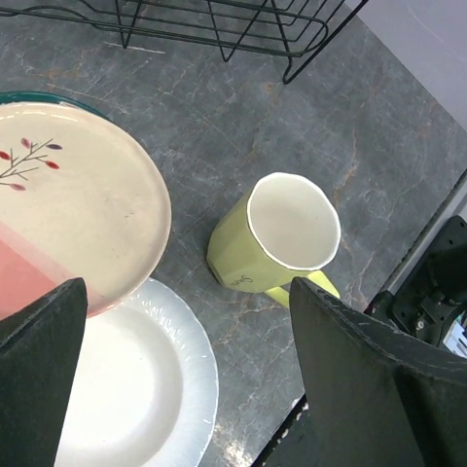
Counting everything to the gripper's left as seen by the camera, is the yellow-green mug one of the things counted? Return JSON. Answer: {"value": "no"}
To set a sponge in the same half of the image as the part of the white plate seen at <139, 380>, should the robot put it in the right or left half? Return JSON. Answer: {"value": "left"}
